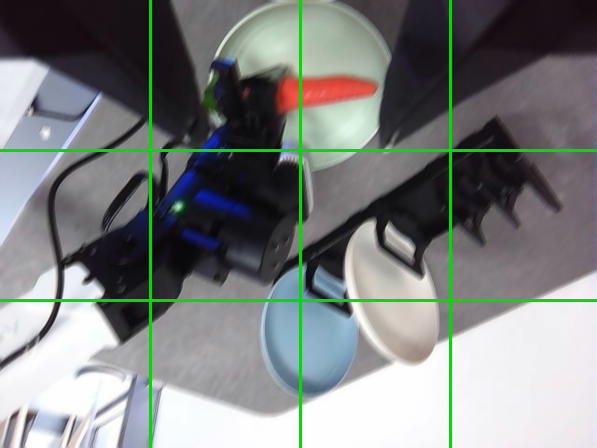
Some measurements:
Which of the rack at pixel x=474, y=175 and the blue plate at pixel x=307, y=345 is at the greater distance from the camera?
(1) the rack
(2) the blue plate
(2)
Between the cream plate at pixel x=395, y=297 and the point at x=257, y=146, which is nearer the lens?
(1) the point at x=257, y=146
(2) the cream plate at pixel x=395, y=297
(1)
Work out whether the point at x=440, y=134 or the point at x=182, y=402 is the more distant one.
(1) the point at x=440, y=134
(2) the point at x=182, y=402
(2)
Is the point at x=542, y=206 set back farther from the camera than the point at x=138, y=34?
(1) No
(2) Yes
(2)
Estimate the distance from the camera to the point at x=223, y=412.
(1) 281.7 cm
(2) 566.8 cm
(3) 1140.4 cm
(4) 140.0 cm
(4)
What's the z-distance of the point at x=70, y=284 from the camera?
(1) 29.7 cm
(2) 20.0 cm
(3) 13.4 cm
(1)
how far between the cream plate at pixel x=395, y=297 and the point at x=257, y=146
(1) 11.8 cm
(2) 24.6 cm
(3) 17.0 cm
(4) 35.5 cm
(4)
